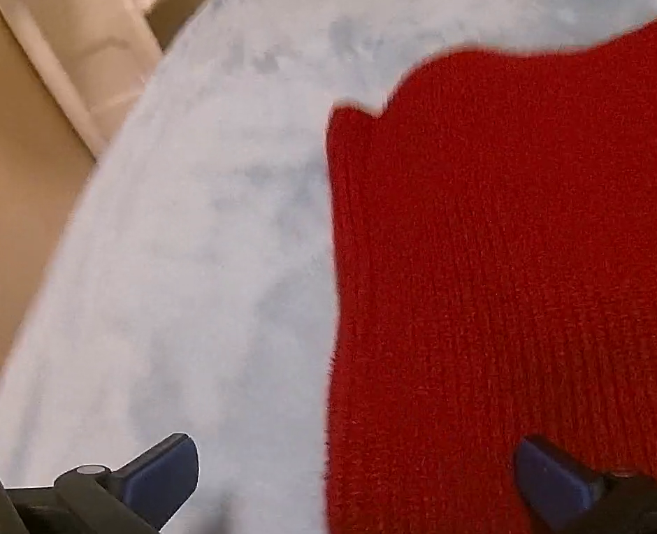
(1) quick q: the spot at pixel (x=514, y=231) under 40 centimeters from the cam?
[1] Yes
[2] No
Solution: [1] Yes
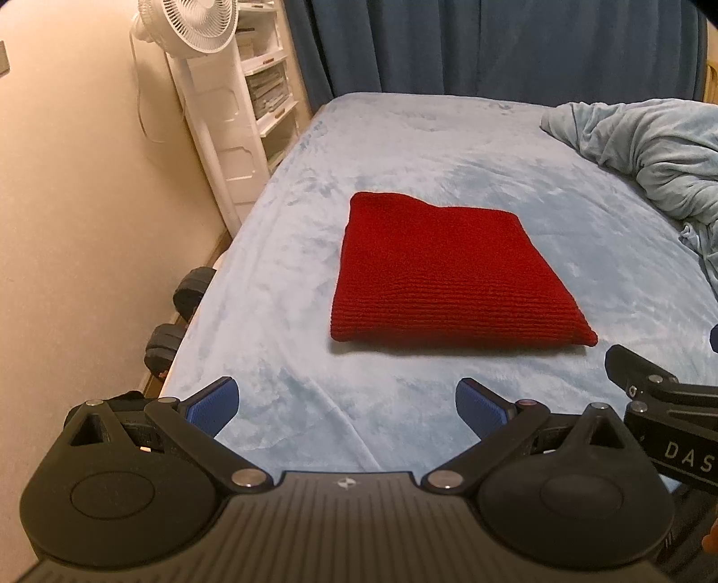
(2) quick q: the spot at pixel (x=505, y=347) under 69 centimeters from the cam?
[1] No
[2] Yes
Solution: [2] Yes
